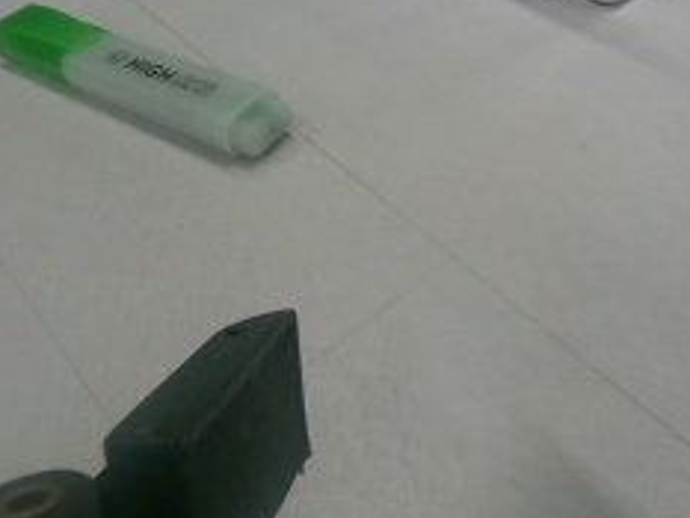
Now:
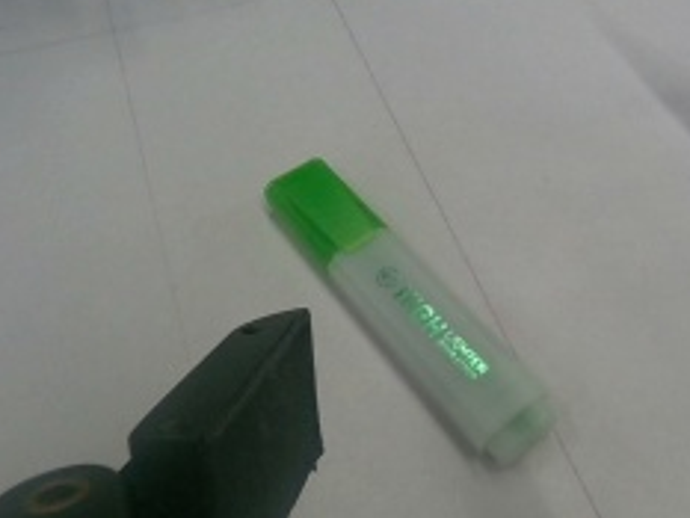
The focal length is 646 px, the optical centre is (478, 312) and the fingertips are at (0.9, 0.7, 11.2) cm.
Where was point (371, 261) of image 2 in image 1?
[99, 51]
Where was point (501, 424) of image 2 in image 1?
[236, 115]
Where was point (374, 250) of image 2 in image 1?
[101, 44]
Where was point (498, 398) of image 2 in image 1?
[231, 99]
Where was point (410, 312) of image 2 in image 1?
[141, 71]
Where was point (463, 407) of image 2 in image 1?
[203, 119]
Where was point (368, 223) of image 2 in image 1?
[92, 31]
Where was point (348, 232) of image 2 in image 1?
[74, 39]
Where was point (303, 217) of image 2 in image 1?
[27, 39]
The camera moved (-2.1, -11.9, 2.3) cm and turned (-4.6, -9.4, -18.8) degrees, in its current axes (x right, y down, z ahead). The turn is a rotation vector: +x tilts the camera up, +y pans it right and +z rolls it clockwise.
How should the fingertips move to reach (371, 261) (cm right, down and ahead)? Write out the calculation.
In image 1: (99, 51)
Lens distortion: small
Without the rotation = (99, 51) rotated by (4.6, 9.4, 18.8) degrees = (322, -81)
Disparity in y = -81 - 261 = -342 px
Pixels from centre = -81 - 312 = -393 px
Depth = (focal length · move down - pixels from centre · move ahead) / disparity = (646 · (-11.9) - (-393) · 2.3) / (-342) = (-7687.4 - (-903.9)) / (-342) = -6783.5 / (-342) = 19.8 cm
Right of the camera = (x - centre x) · depth / focal length = (371 - 478) · 19.8 / 646 = -3.3 cm
Down from the camera = (y - centre y) · depth / focal length = (261 - 312) · 19.8 / 646 = -1.6 cm
Offset = (right, down, depth) - fingertips = (-3.3, -1.6, 19.8) - (0.9, 0.7, 11.2) = (-4.2, -2.3, 8.6) cm
Between the fingers? no
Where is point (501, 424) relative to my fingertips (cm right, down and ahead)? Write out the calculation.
In image 1: (236, 115)
Lens distortion: small
Without the rotation = (236, 115) rotated by (4.6, 9.4, 18.8) degrees = (426, 15)
Disparity in y = 15 - 424 = -409 px
Pixels from centre = 15 - 312 = -297 px
Depth = (focal length · move down - pixels from centre · move ahead) / disparity = (646 · (-11.9) - (-297) · 2.3) / (-409) = (-7687.4 - (-683.1)) / (-409) = -7004.3 / (-409) = 17.1 cm
Right of the camera = (x - centre x) · depth / focal length = (501 - 478) · 17.1 / 646 = 0.6 cm
Down from the camera = (y - centre y) · depth / focal length = (424 - 312) · 17.1 / 646 = 3.0 cm
Offset = (right, down, depth) - fingertips = (0.6, 3.0, 17.1) - (0.9, 0.7, 11.2) = (-0.3, 2.3, 5.9) cm
Between the fingers? no
